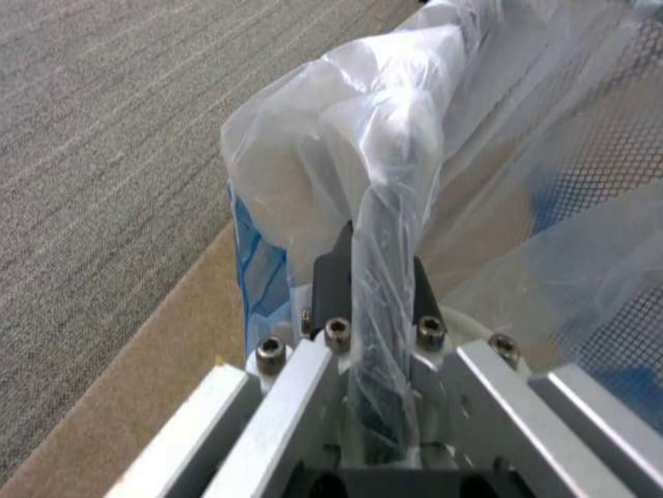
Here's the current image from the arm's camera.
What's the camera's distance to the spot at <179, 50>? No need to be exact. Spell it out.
Seventy centimetres

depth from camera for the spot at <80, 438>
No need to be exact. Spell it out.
Thirty-seven centimetres

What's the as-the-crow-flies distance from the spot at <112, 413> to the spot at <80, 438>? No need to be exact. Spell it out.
Three centimetres

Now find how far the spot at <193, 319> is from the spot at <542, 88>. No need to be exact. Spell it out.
Forty-four centimetres

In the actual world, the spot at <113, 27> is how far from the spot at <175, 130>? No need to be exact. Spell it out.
Twenty-six centimetres

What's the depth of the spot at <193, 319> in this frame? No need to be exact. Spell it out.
Forty-seven centimetres

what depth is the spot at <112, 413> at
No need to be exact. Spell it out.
Thirty-nine centimetres

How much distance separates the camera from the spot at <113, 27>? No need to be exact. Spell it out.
Sixty-eight centimetres

